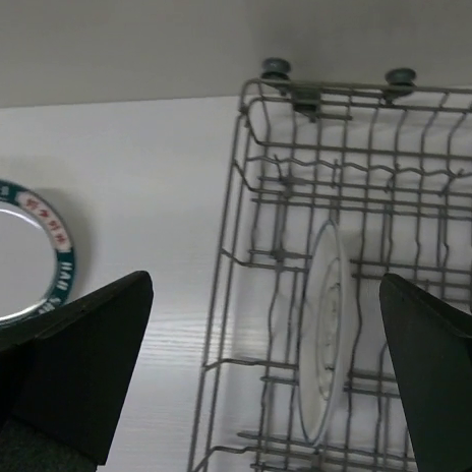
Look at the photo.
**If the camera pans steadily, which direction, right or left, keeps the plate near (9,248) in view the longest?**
Left

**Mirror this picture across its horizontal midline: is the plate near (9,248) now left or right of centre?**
Left

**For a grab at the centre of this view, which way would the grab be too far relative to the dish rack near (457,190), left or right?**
Left

